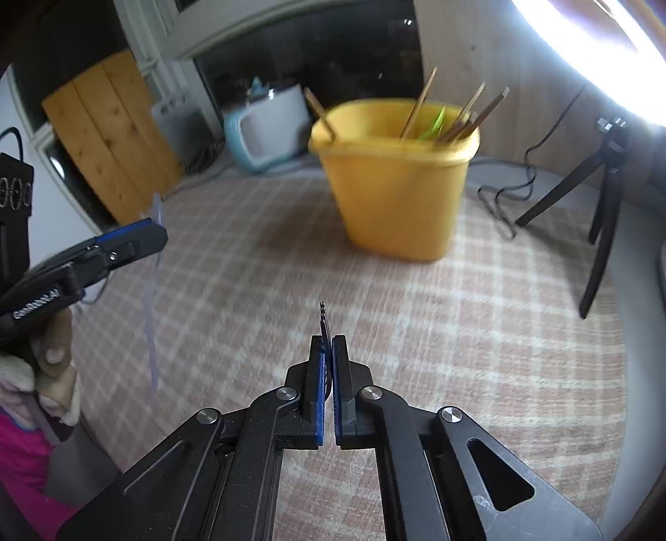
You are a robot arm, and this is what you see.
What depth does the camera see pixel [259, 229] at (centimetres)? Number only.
36.0

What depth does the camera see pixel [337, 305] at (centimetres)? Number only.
25.9

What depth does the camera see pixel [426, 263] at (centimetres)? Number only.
26.5

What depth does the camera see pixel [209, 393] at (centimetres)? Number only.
22.5

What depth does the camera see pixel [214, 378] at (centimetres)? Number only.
23.5

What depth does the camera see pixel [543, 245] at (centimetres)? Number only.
23.9

